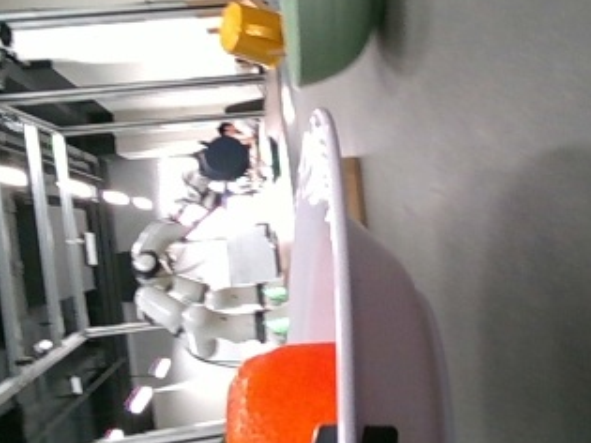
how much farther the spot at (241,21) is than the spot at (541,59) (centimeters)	70.9
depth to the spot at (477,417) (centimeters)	32.1
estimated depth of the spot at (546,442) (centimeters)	23.5
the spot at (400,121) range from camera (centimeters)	42.8
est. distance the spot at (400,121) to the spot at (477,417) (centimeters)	18.5
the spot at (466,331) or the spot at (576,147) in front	spot at (576,147)
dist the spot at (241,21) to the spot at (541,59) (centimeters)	75.0
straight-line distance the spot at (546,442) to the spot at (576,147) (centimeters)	10.4
